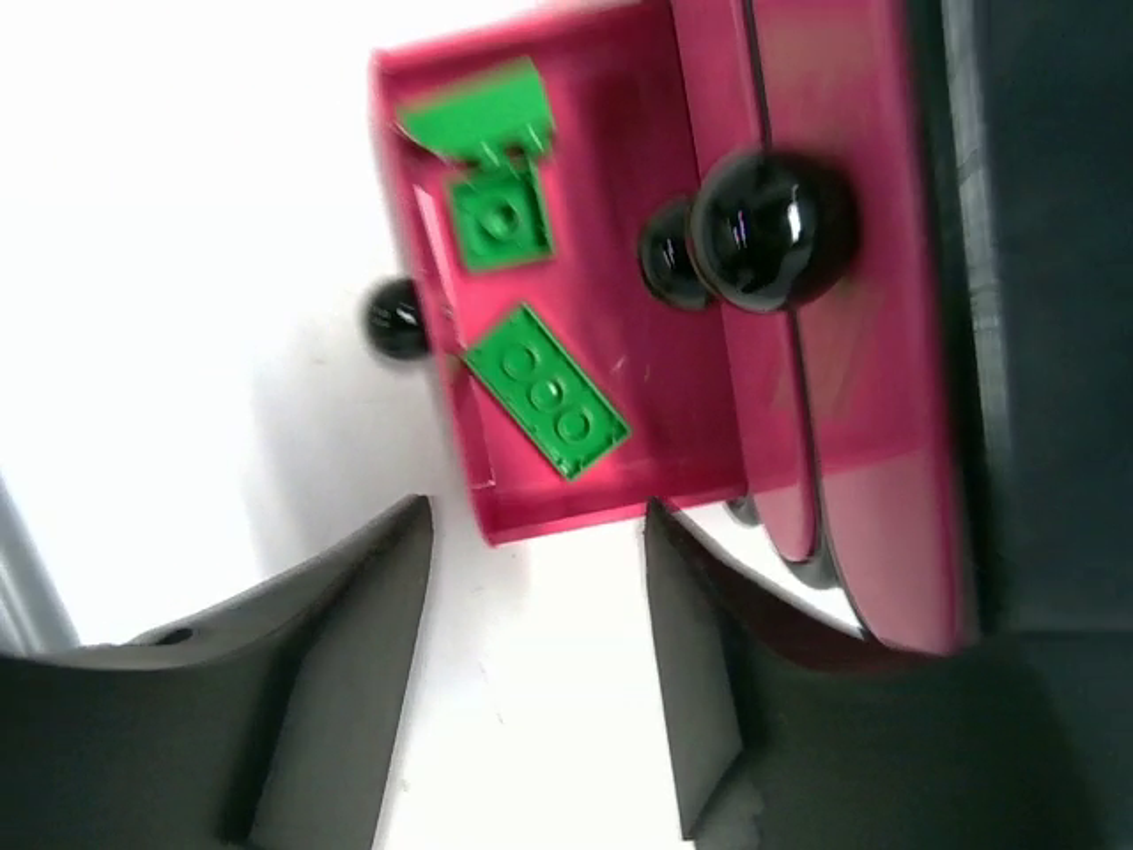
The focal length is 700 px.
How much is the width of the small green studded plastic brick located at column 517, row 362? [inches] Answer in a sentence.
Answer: The span of the small green studded plastic brick located at column 517, row 362 from edge to edge is 1.2 in.
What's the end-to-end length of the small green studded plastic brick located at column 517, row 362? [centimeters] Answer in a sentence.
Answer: The true length of the small green studded plastic brick located at column 517, row 362, not its pixel size, is 6.4 cm.
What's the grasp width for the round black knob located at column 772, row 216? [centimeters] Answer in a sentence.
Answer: A gripper closing on the round black knob located at column 772, row 216 needs an opening of about 2.9 cm.
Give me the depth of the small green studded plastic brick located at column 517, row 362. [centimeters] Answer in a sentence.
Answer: The small green studded plastic brick located at column 517, row 362 sits 26.4 cm from the camera.
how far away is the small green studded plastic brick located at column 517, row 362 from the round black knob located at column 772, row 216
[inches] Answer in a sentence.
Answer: Taking depth into account, the round black knob located at column 772, row 216 and the small green studded plastic brick located at column 517, row 362 are 6.0 in apart.
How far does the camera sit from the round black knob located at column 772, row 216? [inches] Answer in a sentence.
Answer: Along the camera's viewing axis, the round black knob located at column 772, row 216 is 4.7 in out.
